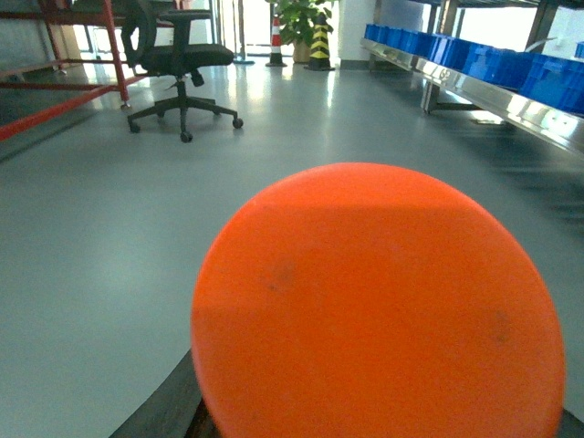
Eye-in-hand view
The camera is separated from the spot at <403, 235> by 74 millimetres.
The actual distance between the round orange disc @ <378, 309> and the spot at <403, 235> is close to 16 millimetres.
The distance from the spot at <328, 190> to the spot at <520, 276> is 42 millimetres.
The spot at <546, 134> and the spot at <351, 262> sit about 1446 millimetres from each other.
